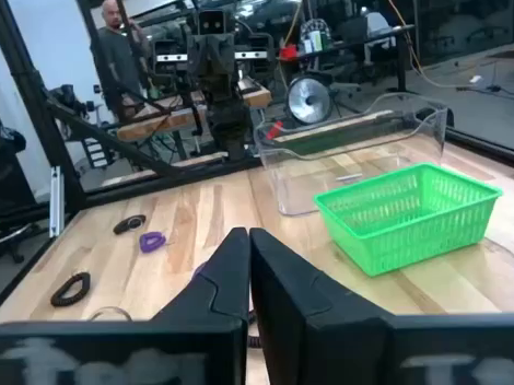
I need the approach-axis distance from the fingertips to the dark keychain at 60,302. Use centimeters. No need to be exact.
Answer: 27cm
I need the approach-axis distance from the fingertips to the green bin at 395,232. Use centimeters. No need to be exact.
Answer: 20cm
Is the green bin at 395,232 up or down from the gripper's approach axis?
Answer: down
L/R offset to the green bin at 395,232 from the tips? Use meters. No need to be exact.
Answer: 0.15m to the right
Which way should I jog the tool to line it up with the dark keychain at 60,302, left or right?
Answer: left
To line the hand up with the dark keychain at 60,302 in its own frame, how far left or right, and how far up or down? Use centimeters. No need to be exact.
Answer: 21cm to the left, then 24cm down
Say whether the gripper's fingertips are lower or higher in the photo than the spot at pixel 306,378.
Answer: higher
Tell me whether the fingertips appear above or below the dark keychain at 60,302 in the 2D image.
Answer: above
